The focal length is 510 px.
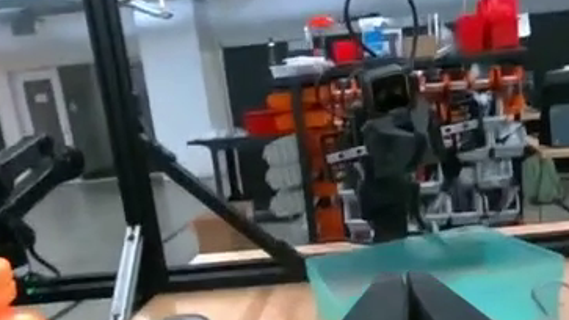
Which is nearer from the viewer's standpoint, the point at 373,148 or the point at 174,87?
the point at 373,148

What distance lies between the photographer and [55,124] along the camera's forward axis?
5.153m

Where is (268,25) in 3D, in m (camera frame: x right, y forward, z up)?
(-0.123, 5.009, 1.260)

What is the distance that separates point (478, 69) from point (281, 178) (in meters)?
1.222

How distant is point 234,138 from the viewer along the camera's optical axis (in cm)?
351.4

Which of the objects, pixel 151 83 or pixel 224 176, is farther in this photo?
pixel 151 83

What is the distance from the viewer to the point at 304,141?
8.967 ft

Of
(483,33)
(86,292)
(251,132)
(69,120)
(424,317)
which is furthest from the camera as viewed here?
(69,120)

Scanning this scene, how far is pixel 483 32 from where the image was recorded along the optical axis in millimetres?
2169

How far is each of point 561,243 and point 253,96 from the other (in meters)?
3.464

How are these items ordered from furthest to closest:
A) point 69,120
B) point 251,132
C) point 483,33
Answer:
point 69,120
point 251,132
point 483,33

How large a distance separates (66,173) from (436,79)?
5.474 ft

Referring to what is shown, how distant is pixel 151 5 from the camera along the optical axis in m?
5.158

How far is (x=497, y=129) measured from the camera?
2148mm

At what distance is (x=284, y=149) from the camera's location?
111.70 inches

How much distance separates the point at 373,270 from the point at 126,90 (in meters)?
0.425

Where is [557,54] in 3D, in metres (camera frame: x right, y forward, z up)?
(2.583, 4.598, 1.011)

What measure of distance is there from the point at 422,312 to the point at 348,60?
237.0cm

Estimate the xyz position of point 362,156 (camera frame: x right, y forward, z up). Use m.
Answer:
(0.087, 0.553, 0.004)

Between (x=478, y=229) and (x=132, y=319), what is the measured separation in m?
0.495

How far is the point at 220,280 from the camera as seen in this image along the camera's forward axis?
76.5 centimetres

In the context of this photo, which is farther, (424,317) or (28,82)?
(28,82)

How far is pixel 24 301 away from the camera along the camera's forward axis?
2.689ft
